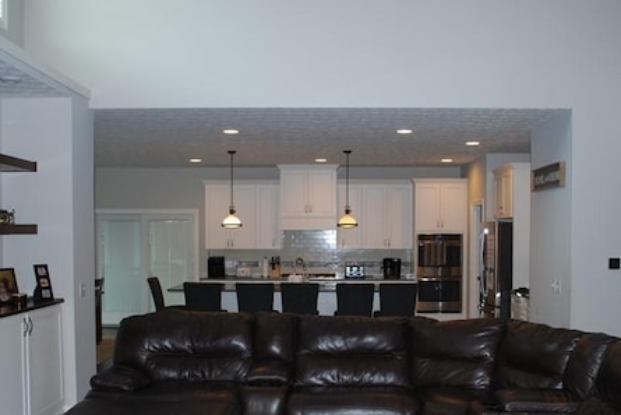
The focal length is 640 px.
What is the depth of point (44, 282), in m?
5.234
